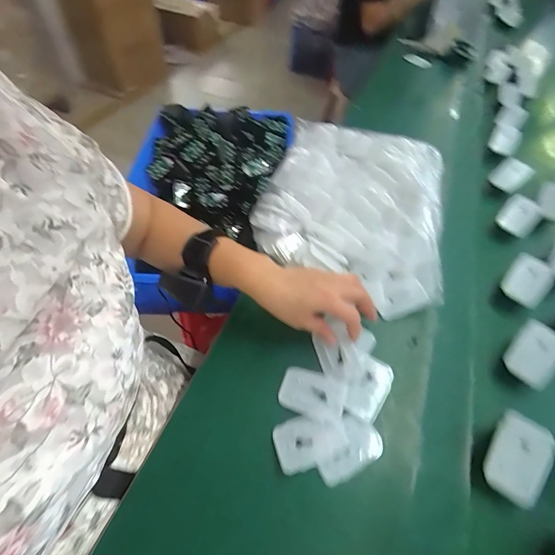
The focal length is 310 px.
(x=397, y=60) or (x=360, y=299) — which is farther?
(x=397, y=60)

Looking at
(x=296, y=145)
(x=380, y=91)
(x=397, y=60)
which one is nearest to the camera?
(x=296, y=145)

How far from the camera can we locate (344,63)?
50.79 inches

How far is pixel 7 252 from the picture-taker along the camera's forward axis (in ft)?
0.531

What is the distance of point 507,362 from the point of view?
0.357 metres

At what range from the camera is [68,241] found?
0.594 feet

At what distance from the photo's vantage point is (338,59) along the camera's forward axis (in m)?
1.356

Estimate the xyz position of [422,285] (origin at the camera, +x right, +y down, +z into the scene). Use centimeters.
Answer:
(19.6, 1.1, 41.9)

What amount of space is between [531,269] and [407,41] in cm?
86.9

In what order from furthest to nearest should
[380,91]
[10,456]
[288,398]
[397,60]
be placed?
[380,91]
[397,60]
[288,398]
[10,456]

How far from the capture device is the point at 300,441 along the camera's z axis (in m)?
0.310

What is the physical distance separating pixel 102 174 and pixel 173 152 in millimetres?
601

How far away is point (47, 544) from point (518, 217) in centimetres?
64.7

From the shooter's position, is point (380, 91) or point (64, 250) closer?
point (64, 250)

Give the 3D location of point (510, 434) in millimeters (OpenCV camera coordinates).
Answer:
(223, 151, 297)

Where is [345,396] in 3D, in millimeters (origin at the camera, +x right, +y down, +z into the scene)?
(73, 130, 335)

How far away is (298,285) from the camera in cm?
32.8

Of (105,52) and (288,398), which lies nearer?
(288,398)

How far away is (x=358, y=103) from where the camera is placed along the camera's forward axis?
1272 millimetres

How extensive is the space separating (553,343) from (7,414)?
49.5cm

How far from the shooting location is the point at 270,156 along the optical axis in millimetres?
795

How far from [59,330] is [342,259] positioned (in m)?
0.329

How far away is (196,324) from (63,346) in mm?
788
